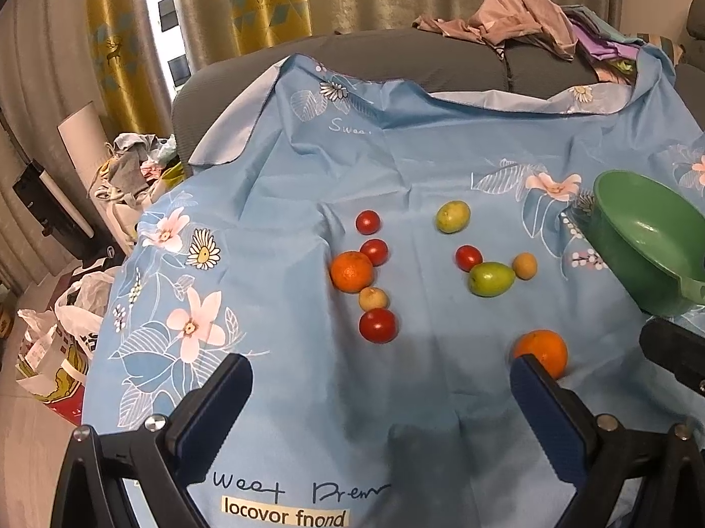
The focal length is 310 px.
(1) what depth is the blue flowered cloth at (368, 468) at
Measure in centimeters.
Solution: about 17.2 centimeters
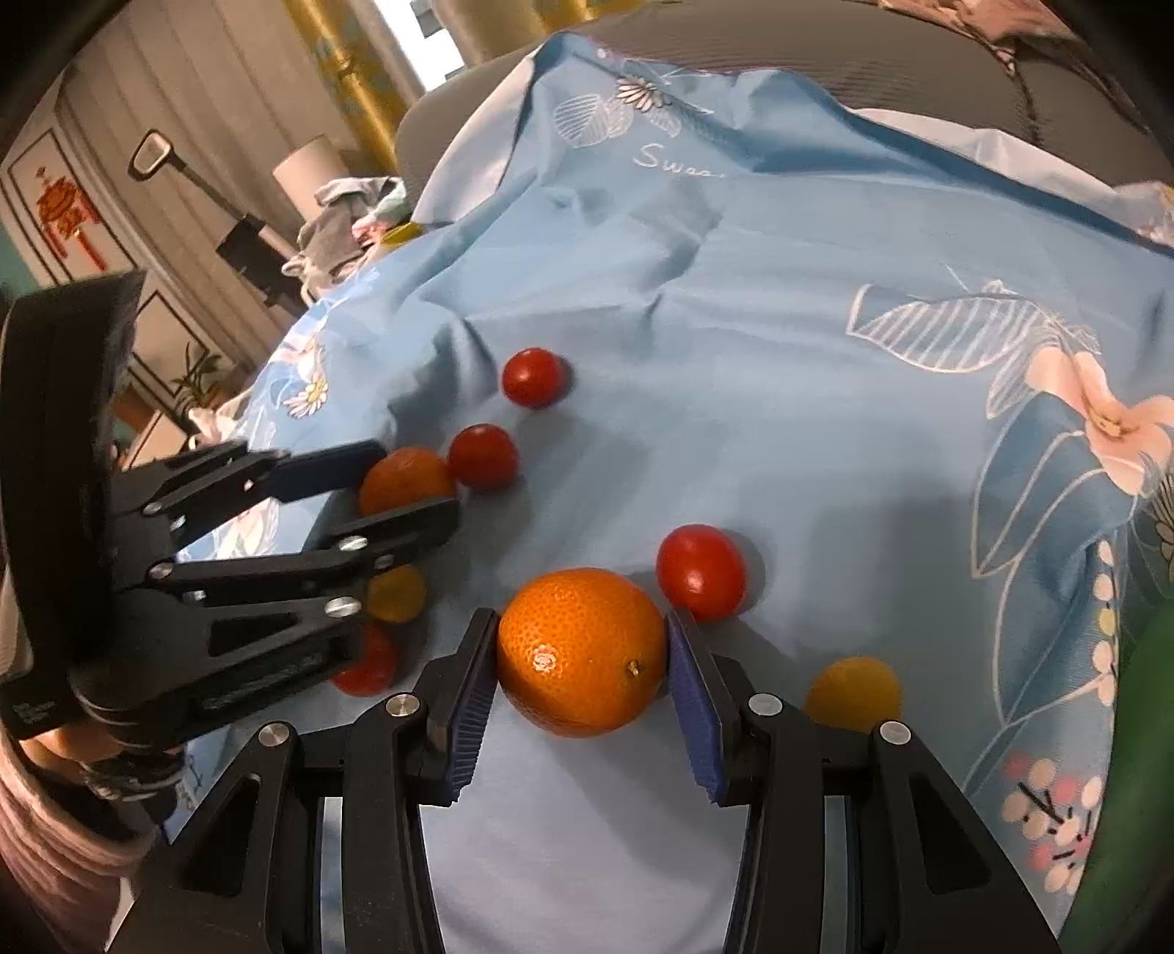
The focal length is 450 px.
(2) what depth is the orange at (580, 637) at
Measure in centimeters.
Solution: about 9.8 centimeters
